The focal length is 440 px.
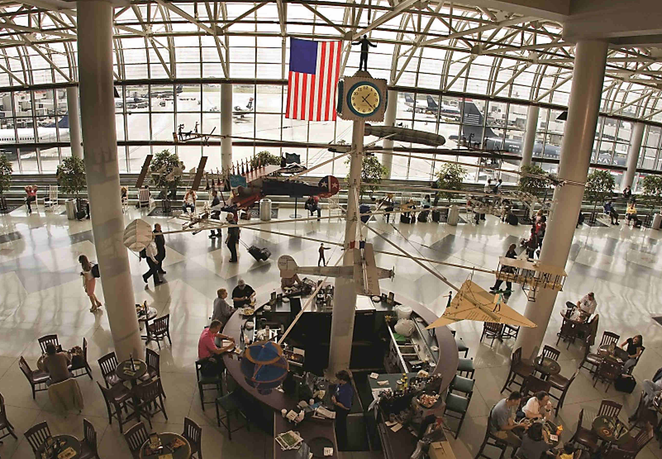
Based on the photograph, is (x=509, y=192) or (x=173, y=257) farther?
(x=173, y=257)

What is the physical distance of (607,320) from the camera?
12595 mm

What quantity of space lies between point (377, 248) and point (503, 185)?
489 inches

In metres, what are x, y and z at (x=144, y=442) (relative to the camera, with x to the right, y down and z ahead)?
(-2.85, 3.25, 6.73)

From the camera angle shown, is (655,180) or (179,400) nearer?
(179,400)

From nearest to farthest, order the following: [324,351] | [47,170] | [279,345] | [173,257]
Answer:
[279,345] → [324,351] → [173,257] → [47,170]

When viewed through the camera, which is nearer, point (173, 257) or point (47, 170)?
point (173, 257)

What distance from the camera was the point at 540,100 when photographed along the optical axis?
23807 mm

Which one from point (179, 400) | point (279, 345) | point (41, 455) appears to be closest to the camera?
point (279, 345)

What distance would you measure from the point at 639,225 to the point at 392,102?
527 inches

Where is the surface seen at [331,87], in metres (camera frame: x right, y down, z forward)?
(0.02, -3.41, 10.61)

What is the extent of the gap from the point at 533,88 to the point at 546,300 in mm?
17542

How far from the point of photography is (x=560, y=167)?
9.19m

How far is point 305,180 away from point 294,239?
423 cm

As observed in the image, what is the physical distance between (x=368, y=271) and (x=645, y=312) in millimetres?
12057

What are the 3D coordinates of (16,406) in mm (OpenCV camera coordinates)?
(-5783, 3247, 8034)

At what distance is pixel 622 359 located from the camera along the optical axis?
386 inches

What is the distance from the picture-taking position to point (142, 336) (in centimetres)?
1016

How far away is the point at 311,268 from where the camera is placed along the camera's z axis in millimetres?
5921

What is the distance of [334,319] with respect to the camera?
863cm

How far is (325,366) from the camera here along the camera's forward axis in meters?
10.4

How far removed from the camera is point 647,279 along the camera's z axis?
15660 millimetres

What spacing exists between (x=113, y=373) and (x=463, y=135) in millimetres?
19800
